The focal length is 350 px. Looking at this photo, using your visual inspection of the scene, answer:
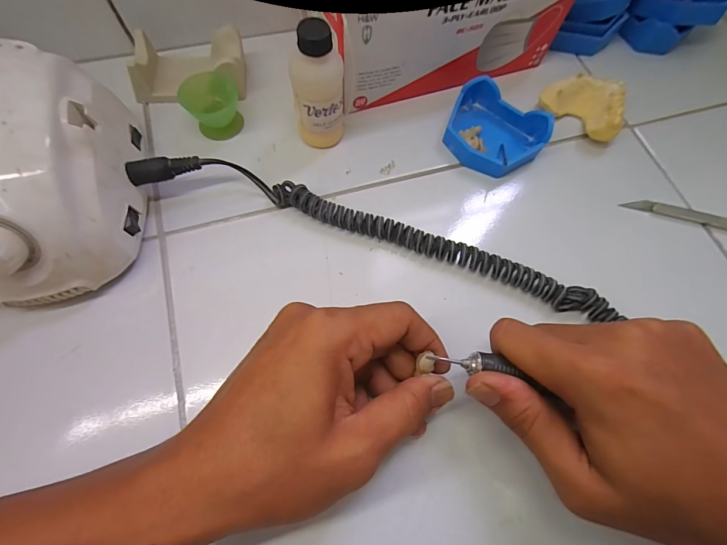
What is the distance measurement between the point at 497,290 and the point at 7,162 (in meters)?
0.294

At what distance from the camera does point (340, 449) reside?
0.470 feet

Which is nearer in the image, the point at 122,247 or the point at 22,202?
the point at 22,202

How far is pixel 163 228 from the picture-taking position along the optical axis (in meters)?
0.251

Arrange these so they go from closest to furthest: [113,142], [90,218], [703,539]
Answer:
[703,539] → [90,218] → [113,142]

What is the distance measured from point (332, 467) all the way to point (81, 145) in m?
0.224

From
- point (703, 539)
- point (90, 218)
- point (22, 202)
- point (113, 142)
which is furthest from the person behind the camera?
point (113, 142)

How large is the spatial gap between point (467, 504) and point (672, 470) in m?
0.100

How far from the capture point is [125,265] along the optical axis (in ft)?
0.749

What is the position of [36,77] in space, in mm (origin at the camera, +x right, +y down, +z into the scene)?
(-184, -110, 196)

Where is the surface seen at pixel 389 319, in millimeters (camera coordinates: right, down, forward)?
(13, 23, 173)

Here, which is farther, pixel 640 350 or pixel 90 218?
pixel 90 218

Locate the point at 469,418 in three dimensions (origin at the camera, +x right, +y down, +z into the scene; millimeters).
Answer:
(65, 89, 210)

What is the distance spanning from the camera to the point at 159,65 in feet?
0.998

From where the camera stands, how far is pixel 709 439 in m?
0.137

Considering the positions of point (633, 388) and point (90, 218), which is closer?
point (633, 388)

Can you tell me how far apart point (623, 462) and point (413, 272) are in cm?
14.9

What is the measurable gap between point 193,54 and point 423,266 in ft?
0.980

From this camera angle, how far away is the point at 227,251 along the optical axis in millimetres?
247

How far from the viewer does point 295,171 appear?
0.268 m

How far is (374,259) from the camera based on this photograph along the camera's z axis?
0.819ft

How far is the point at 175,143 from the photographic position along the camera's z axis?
28.0 centimetres

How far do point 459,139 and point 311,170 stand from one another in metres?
0.120
